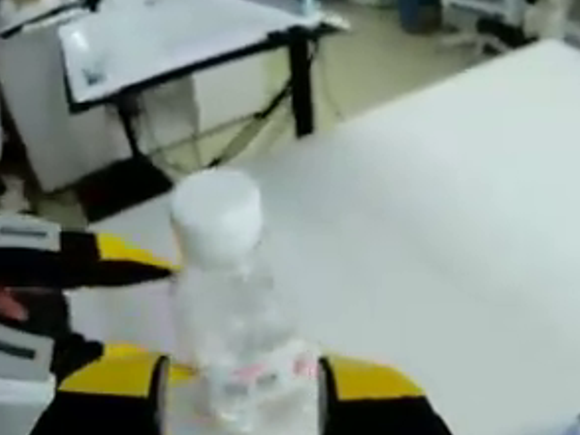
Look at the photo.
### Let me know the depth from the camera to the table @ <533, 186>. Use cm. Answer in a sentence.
From the lens, the table @ <533, 186> is about 40.4 cm away.

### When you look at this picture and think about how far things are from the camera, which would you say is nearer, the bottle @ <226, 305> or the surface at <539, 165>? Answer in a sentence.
When the bottle @ <226, 305> and the surface at <539, 165> are compared by distance to the camera, the closer is the bottle @ <226, 305>.

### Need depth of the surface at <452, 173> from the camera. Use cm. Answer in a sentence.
From the lens, the surface at <452, 173> is about 43.3 cm away.

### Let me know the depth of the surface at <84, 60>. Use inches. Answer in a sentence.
Seen from the camera, the surface at <84, 60> lies at a depth of 15.1 in.

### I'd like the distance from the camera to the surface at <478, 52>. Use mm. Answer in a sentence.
The surface at <478, 52> has a depth from the camera of 2605 mm.

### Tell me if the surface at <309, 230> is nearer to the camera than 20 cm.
No.

